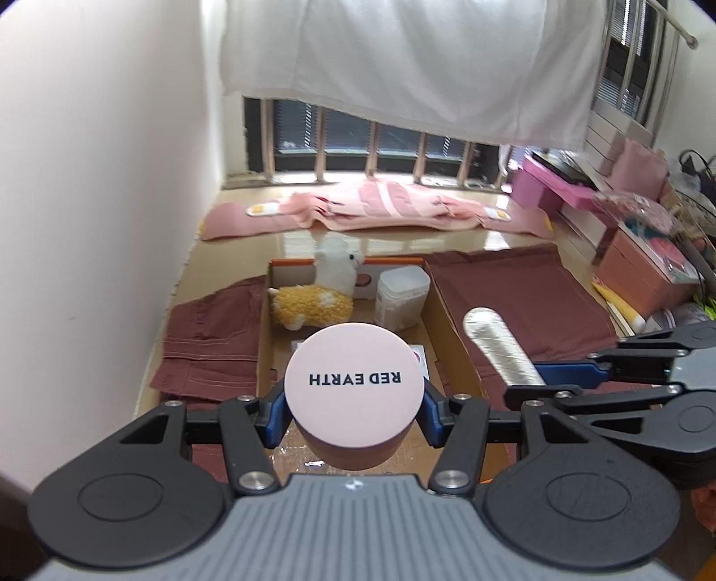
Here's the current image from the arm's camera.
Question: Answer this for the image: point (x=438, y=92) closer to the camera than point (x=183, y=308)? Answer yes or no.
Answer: No.

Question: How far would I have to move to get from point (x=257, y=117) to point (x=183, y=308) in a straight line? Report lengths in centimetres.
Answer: ~58.1cm.

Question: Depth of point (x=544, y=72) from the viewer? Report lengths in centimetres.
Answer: ~59.7cm.

